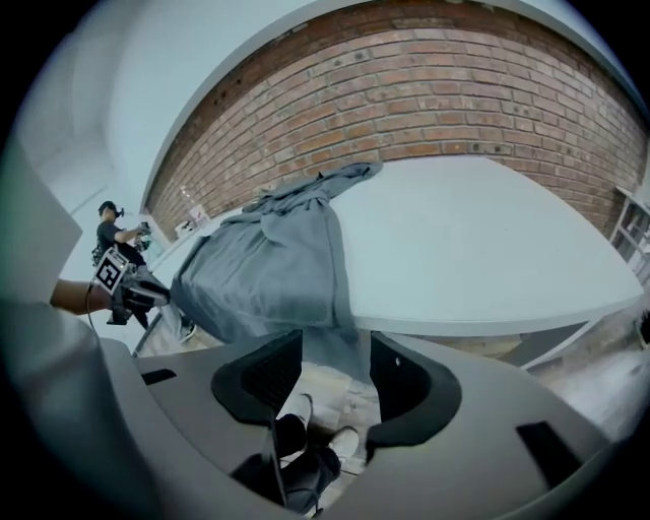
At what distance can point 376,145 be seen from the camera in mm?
523

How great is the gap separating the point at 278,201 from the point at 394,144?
1.639 ft

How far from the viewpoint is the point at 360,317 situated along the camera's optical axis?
0.108 m

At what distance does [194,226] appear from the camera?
103.7cm

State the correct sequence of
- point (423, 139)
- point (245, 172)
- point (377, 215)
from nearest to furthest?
1. point (377, 215)
2. point (423, 139)
3. point (245, 172)

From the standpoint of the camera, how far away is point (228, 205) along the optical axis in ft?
3.072

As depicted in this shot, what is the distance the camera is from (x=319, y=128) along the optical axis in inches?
20.71

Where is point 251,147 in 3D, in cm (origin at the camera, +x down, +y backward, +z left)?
(-58.3, -63.7, 42.4)

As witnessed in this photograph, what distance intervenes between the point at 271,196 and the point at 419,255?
507mm

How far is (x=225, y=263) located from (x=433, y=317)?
27.6 centimetres

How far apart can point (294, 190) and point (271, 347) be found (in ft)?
1.560

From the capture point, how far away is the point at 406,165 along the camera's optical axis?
40.5 cm

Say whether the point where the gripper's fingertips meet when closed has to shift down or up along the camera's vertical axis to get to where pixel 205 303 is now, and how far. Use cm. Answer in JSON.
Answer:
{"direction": "down", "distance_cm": 2.8}

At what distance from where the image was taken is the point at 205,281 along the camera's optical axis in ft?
0.690

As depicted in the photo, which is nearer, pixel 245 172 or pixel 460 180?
pixel 460 180

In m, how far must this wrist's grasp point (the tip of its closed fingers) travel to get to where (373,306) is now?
0.041

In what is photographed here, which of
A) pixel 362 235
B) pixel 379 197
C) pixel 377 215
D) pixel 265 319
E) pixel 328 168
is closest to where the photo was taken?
pixel 265 319

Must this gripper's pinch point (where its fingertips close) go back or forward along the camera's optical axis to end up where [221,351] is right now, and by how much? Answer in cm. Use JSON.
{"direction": "back", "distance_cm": 5.1}

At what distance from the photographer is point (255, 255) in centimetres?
18.8

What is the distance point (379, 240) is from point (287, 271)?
0.337ft

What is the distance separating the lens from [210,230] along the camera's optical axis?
0.654 metres

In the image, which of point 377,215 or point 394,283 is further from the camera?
point 377,215

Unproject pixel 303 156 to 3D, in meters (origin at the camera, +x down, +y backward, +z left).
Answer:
(-0.476, -0.625, 0.138)

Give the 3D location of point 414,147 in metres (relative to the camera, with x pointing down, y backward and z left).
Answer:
(-0.443, -0.483, -0.322)

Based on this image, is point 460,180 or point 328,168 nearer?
point 460,180

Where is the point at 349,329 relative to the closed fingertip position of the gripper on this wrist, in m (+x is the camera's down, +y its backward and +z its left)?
(0.001, -0.006, -0.020)

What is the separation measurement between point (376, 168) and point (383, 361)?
0.486 m
